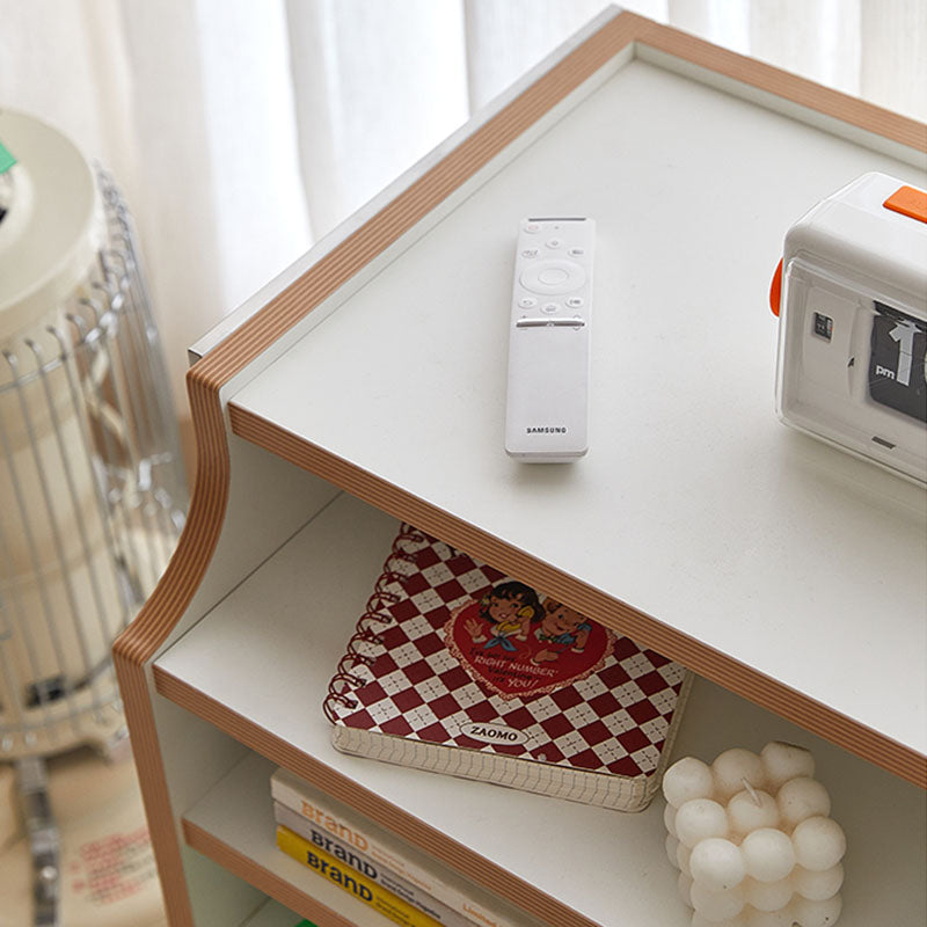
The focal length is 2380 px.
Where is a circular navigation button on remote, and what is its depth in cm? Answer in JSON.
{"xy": [553, 277], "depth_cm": 120.6}
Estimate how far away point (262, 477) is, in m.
1.235
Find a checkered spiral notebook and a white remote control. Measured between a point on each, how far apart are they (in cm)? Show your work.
Checkered spiral notebook: pixel (502, 685), depth: about 119.5 cm
White remote control: pixel (549, 341), depth: about 117.3 cm
Offset in the image plane: about 17.3 cm
Depth offset = 119.5 - 117.3 = 2.2 cm
Distance = sqrt(offset in the image plane^2 + depth offset^2) = sqrt(17.3^2 + 2.2^2) = 17.4 cm
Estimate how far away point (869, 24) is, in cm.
143.7
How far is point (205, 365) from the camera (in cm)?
117.3
